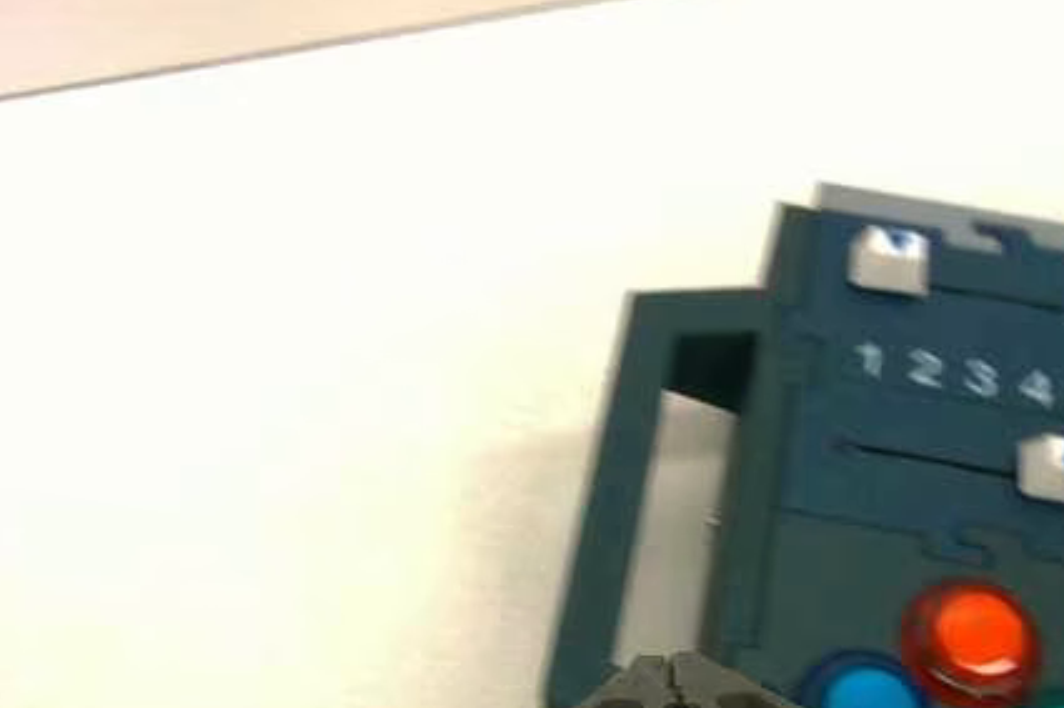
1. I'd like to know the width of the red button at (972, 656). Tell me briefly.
To grasp the red button at (972, 656), the gripper must open about 3.2 centimetres.
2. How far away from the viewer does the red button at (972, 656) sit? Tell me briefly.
From the lens, the red button at (972, 656) is about 24.8 centimetres away.
